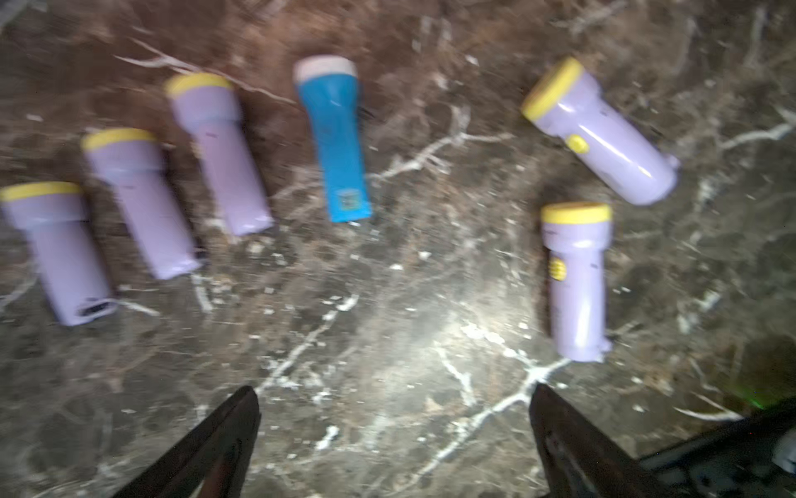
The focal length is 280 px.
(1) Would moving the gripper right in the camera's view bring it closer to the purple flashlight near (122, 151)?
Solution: no
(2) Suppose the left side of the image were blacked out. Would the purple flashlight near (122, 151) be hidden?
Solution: yes
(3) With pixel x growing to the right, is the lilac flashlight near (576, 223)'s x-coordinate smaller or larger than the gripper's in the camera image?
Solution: larger
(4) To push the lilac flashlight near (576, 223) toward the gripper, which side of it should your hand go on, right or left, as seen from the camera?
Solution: right
